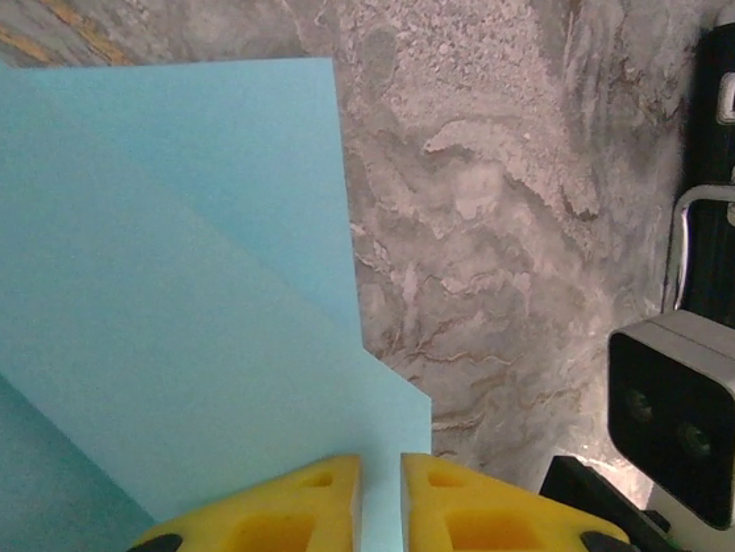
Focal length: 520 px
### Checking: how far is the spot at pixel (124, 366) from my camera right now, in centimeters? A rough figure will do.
7 centimeters

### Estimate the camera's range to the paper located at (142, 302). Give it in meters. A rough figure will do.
0.07 meters

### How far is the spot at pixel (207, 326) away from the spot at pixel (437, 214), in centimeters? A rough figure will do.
8 centimeters

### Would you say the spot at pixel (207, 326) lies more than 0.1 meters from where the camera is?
no

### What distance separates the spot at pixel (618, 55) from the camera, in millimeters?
206 millimeters

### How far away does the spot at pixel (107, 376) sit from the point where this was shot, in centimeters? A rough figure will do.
7 centimeters

